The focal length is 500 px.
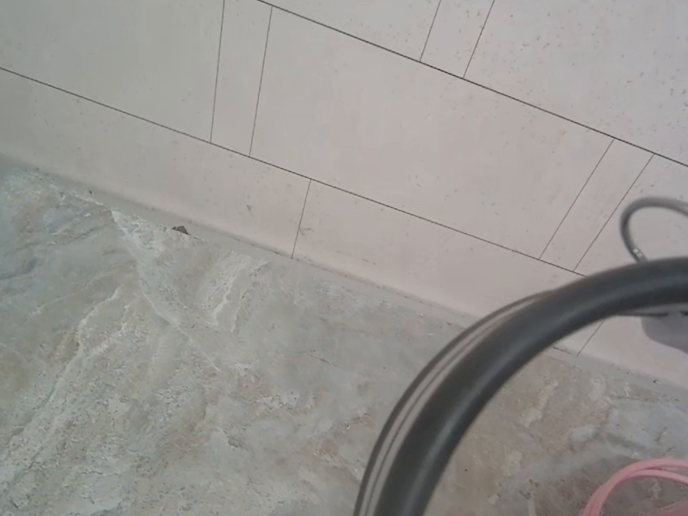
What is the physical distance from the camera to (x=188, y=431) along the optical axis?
1.081 ft

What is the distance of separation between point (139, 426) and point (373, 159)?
0.28 m

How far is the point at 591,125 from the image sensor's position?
41.8 centimetres

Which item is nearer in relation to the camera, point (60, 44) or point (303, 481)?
point (303, 481)

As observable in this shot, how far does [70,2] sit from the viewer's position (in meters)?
0.43

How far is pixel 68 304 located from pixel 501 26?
0.39m

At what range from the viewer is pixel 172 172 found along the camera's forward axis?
1.644 feet

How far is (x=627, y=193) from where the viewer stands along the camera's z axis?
443 mm

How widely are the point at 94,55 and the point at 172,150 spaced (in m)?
0.09

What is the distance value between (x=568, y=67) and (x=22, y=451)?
0.46 meters

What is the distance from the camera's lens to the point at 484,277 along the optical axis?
512 millimetres

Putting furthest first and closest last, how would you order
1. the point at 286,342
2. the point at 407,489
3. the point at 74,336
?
the point at 286,342 → the point at 74,336 → the point at 407,489

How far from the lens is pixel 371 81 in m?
0.43

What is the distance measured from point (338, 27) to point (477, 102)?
126mm

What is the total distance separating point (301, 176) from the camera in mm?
484

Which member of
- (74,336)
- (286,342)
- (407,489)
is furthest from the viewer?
(286,342)

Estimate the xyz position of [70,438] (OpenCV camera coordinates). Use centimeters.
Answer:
(-17.1, 10.6, 30.7)

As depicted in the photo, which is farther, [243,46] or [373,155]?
[373,155]

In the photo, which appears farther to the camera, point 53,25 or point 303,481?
point 53,25

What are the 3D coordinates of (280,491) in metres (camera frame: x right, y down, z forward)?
(-0.042, 0.145, 0.315)

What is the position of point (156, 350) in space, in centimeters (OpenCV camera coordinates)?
(-14.1, 6.6, 37.2)

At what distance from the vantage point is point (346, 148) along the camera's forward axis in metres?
0.46

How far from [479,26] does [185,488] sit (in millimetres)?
373
